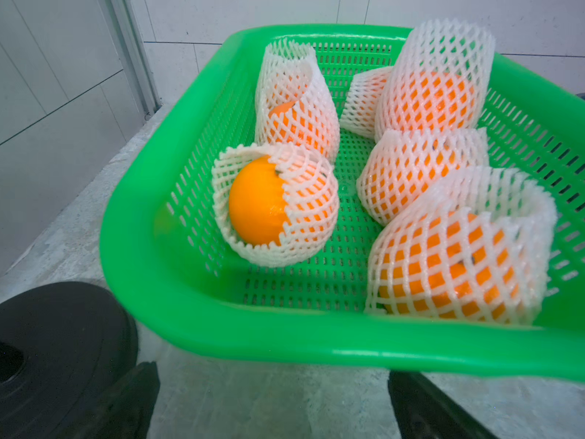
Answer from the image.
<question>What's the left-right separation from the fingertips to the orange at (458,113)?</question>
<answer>147 millimetres right</answer>
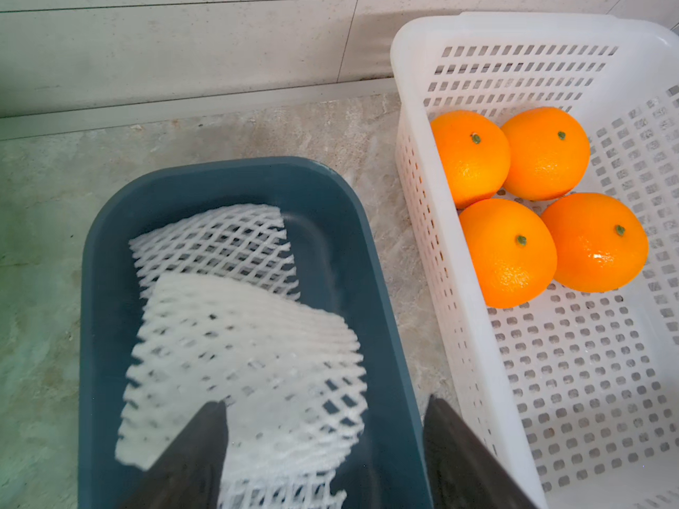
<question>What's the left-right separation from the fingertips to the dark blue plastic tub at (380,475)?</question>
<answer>33 millimetres right</answer>
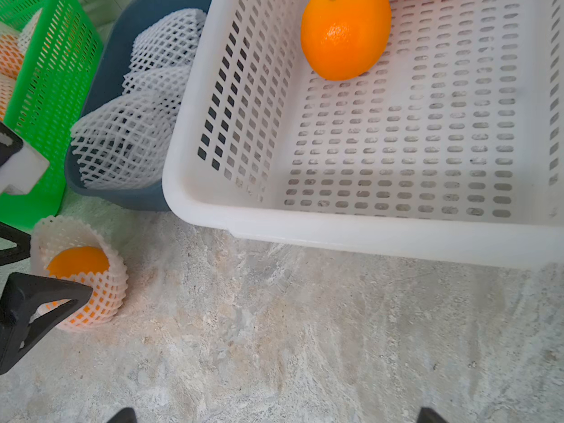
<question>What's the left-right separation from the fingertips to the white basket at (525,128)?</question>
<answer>184 millimetres right</answer>
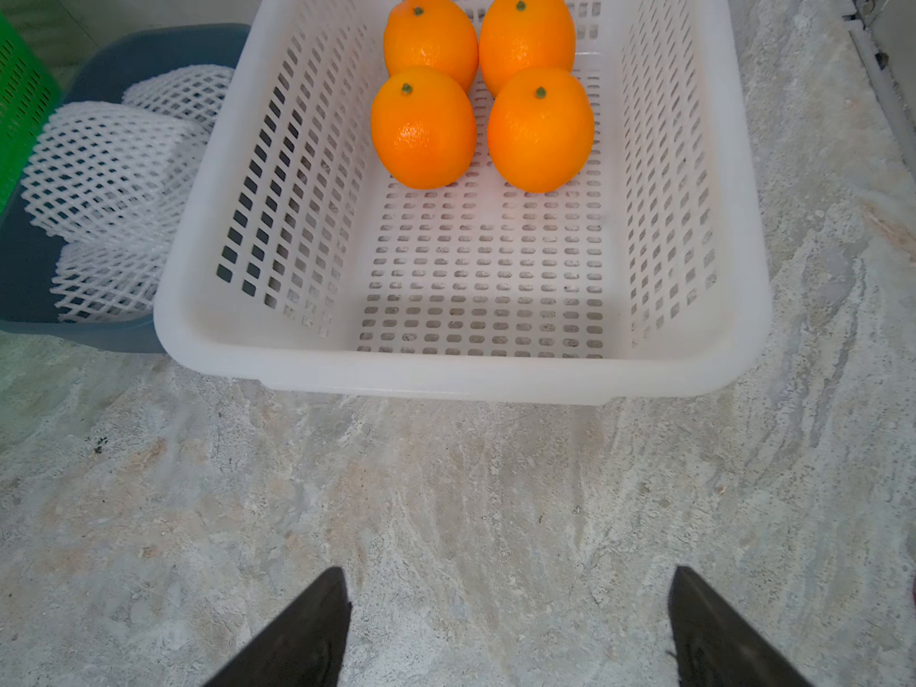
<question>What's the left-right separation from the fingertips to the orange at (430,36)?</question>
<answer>57 millimetres left</answer>
